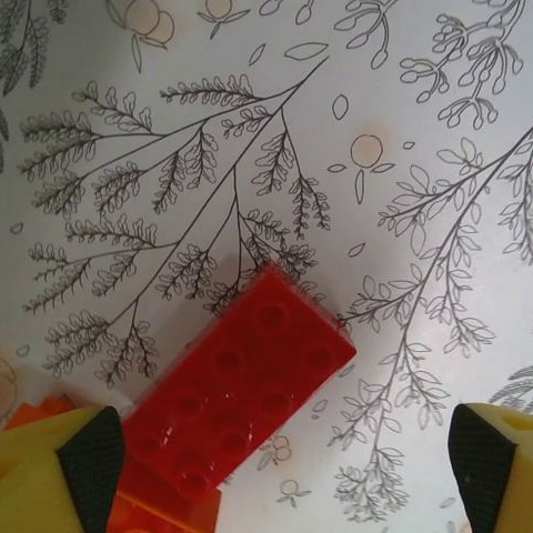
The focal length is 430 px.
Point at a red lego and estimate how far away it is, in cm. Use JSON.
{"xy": [254, 365], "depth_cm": 11.2}
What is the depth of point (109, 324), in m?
0.130
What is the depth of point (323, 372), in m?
0.112
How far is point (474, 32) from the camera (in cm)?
11.4
